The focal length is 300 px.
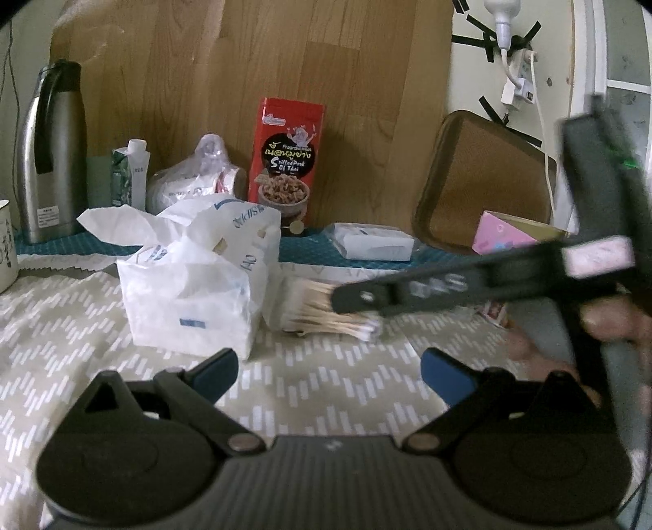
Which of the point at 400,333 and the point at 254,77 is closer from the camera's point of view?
the point at 400,333

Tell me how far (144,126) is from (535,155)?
2.453ft

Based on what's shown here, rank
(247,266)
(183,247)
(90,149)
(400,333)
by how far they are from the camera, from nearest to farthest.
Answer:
(183,247) < (247,266) < (400,333) < (90,149)

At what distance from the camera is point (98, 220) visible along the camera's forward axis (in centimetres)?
14.3

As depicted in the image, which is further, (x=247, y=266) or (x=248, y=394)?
(x=247, y=266)

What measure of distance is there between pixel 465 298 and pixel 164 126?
0.485 m

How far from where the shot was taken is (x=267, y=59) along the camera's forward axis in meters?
0.366

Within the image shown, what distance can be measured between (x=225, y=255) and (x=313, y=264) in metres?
0.148

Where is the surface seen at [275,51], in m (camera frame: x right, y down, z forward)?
(-0.088, -0.348, 0.361)

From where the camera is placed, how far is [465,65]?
1.387 feet

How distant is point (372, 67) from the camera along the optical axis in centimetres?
39.9

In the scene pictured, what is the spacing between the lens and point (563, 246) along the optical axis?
8.5 cm

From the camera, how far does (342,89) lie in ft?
1.352

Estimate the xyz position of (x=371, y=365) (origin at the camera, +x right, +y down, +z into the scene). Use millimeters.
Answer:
(24, 55, 190)

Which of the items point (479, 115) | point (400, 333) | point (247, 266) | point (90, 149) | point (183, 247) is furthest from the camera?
point (479, 115)

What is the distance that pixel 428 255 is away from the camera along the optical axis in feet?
1.348

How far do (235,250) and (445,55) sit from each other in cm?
50.8

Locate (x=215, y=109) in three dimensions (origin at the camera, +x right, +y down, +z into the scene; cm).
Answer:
(-18.1, -26.1, 38.9)

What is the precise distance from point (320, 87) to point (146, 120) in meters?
0.283

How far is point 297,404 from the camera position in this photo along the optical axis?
0.498 feet

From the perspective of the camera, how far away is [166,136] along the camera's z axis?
1.272 ft

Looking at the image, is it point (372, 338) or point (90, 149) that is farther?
point (90, 149)

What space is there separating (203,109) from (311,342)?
1.313 ft
